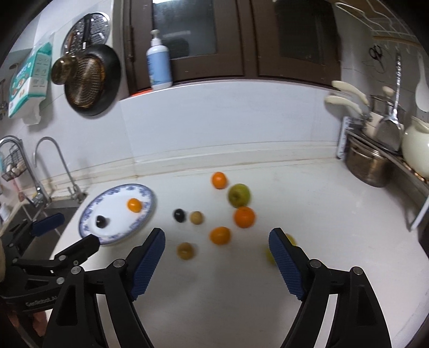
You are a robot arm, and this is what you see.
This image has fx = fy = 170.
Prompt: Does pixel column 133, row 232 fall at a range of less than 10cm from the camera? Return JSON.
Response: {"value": false}

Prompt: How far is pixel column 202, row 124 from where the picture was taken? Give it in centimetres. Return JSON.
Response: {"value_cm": 43.4}

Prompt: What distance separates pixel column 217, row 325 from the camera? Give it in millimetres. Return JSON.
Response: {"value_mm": 155}

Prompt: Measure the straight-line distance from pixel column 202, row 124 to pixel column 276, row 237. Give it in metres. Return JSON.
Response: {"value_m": 0.400}

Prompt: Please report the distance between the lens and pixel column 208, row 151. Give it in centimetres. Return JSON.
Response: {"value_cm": 47.9}

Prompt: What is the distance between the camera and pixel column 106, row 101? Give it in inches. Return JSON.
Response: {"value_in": 13.4}

